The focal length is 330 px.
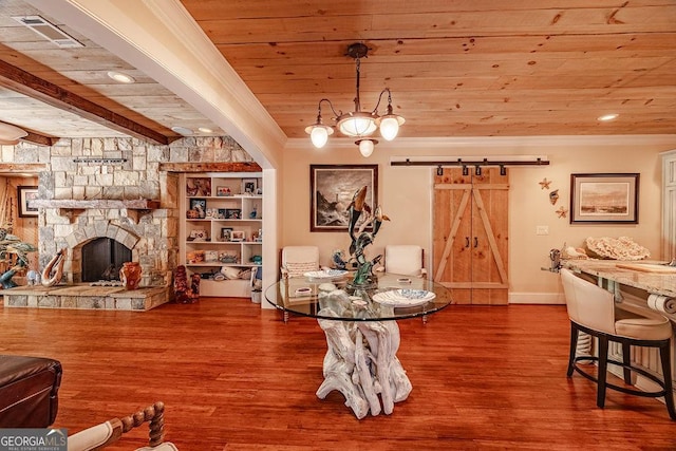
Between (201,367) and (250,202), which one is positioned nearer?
(201,367)

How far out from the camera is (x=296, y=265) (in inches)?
175

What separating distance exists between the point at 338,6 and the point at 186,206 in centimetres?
418

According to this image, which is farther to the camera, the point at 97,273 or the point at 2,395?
the point at 97,273

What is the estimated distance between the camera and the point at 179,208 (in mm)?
5086

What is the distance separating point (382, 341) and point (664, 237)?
483cm

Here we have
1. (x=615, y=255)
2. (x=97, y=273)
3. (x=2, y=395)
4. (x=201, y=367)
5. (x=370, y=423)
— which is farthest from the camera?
(x=97, y=273)

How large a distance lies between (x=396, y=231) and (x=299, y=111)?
2.26 metres

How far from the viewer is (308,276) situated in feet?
9.09

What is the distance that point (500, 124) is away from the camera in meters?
4.02

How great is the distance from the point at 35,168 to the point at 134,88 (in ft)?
10.4

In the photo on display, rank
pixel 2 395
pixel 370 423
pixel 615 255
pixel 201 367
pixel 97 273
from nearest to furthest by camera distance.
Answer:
pixel 2 395
pixel 370 423
pixel 201 367
pixel 615 255
pixel 97 273

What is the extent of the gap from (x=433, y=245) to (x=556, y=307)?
72.9 inches

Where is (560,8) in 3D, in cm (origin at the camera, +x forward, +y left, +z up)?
(182, -122, 119)

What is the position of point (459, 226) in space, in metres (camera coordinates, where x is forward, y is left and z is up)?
(4.67, -1.72, -0.01)

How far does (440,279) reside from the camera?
468cm

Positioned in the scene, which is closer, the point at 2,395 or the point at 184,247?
the point at 2,395

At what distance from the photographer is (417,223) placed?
15.9 feet

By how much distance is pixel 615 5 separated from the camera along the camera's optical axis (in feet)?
5.86

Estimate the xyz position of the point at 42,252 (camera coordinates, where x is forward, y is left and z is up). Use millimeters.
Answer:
(4777, 4254, -396)

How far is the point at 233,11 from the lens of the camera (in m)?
1.81

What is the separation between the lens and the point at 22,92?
2.70 m

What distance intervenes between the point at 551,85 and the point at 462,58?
1050mm
